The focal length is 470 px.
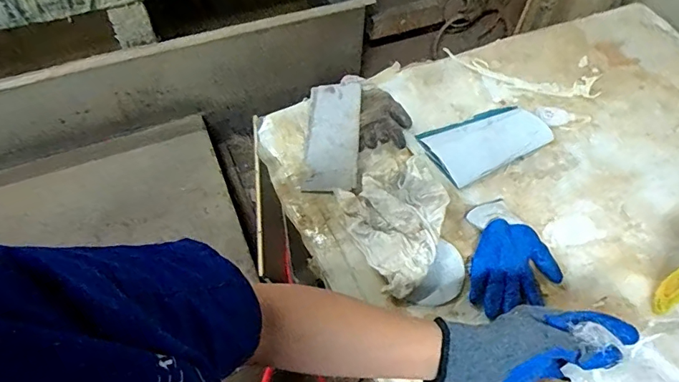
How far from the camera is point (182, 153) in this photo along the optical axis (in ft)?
5.502

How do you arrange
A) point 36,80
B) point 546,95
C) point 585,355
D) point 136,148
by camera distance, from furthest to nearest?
point 136,148, point 36,80, point 546,95, point 585,355

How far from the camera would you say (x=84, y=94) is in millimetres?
1507

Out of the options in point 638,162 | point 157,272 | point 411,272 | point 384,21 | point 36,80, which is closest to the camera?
point 157,272

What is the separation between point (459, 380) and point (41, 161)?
161.3cm

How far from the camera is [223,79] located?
67.72 inches

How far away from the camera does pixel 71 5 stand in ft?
4.471

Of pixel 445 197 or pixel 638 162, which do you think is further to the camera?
pixel 638 162

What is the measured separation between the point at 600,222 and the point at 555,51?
0.436 metres

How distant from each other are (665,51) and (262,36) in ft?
3.917

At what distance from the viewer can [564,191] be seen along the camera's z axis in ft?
2.711

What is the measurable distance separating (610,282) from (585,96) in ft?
1.388

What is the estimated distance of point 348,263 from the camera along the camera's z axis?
0.728 m

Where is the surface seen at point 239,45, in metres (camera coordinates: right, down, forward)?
(-0.350, -0.510, 1.650)

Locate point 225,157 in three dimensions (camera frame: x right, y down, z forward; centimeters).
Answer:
(-46.2, -13.8, 191.9)

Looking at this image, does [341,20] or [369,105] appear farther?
[341,20]

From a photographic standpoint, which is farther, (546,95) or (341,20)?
(341,20)

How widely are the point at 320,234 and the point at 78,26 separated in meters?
1.286

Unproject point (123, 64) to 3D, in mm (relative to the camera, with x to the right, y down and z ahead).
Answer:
(-693, -408, 1513)

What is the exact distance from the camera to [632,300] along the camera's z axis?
27.84 inches

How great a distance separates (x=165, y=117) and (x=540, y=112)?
131.0cm

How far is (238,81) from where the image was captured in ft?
5.812

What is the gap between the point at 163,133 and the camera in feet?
5.675
